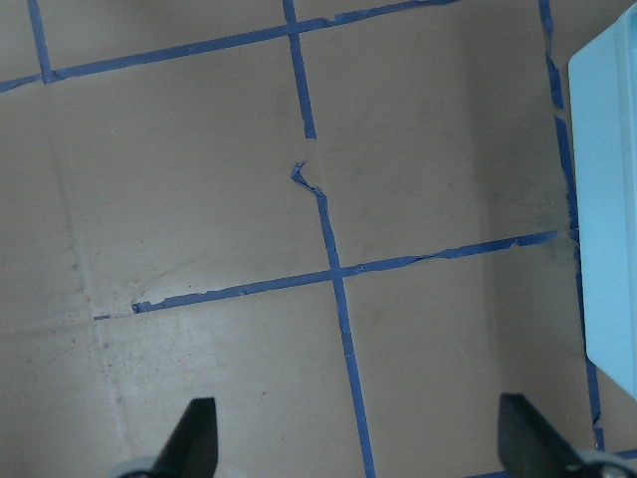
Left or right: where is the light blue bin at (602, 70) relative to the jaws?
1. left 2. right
2
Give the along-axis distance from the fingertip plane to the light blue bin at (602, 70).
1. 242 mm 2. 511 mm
1
